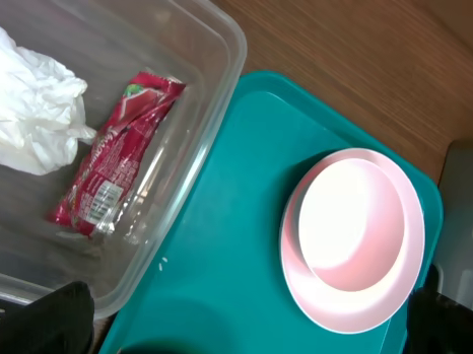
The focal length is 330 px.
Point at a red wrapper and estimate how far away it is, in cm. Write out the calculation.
Pixel: (107, 172)
Edges: (74, 228), (161, 78)
Span in pixels = sqrt((161 - 74)^2 + (228 - 78)^2) = 173 px
Actual span: about 13.1 cm
Depth = focal length * actual span / span in pixels = 330 * 13.1 / 173 = 25.0 cm
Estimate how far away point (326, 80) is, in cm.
35.2
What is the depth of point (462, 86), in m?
0.445
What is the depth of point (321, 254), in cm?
33.5
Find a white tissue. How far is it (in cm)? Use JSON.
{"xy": [5, 104], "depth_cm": 20.5}
